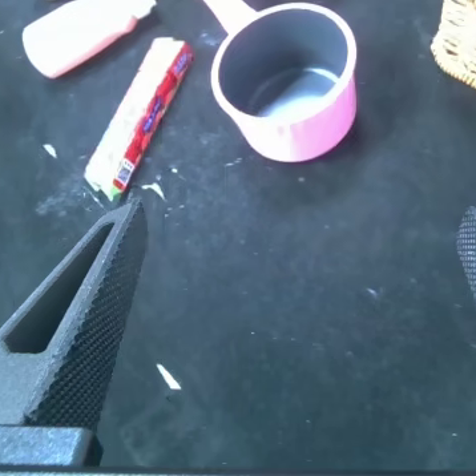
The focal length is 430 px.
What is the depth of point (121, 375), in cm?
28.1
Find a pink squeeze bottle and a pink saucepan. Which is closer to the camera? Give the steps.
Pink squeeze bottle: pixel (69, 35), depth ≈ 36.0 cm
Pink saucepan: pixel (282, 72), depth ≈ 31.1 cm
Comparison: 31.1 < 36.0
Closer: pink saucepan
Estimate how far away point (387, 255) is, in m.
0.258
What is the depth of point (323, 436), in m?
0.237
